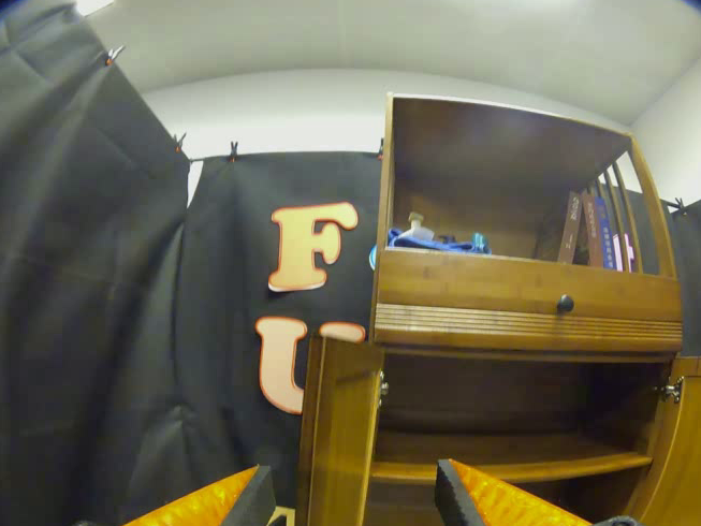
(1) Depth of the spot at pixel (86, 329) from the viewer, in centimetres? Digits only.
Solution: 61.6
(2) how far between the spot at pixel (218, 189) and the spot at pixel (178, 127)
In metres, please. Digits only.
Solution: 1.593
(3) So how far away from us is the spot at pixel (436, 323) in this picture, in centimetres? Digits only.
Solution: 45.0
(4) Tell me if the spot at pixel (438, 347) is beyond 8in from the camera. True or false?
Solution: True.
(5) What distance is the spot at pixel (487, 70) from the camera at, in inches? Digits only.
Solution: 80.8
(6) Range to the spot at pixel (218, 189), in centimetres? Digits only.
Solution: 115.7
